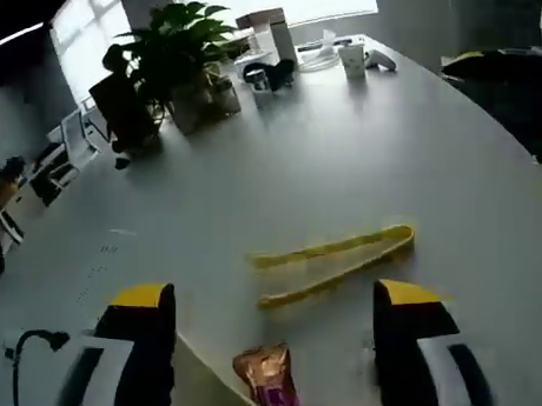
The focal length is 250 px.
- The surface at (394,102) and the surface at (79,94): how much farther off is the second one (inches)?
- 83.8 inches.
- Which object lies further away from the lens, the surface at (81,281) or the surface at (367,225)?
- The surface at (81,281).
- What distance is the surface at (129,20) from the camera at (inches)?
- 68.3 inches.
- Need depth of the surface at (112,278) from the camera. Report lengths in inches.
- 10.4 inches.
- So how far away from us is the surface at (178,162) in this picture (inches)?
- 18.1 inches.
